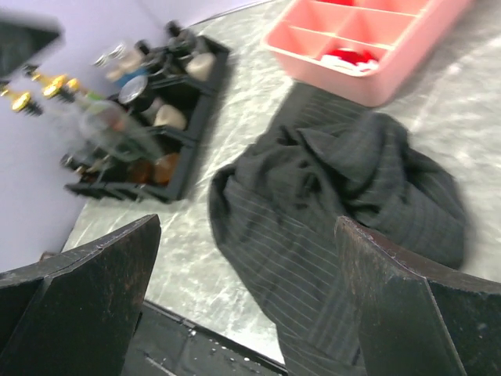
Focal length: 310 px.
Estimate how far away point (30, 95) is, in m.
0.449
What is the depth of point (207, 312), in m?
0.449
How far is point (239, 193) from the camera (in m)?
0.442
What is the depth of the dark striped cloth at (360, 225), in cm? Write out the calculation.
Actual span: about 27.2 cm
Edges: (249, 289), (450, 175)
Span in the image = sqrt((450 - 249)^2 + (289 - 175)^2) = 231 px
Depth = focal length * actual span / span in the image = 310 * 27.2 / 231 = 36.5 cm
